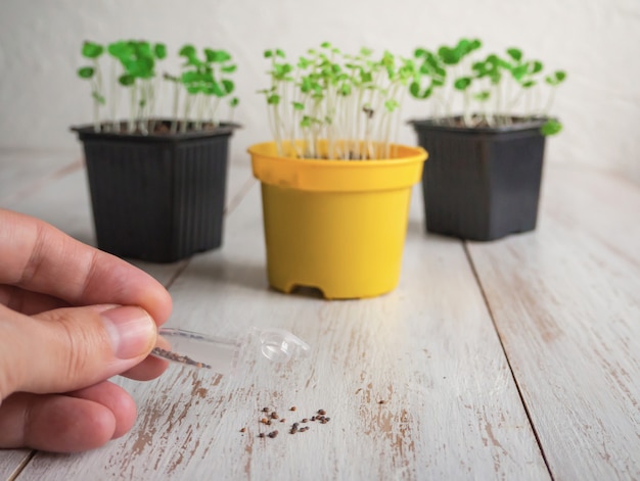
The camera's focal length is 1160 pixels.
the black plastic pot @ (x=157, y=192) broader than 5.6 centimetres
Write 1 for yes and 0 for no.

1

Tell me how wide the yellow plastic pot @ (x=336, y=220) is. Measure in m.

0.078

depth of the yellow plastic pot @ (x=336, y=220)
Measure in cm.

63.6

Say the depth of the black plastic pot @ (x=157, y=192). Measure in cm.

70.0

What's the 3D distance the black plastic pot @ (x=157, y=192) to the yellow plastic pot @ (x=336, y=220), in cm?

12.6

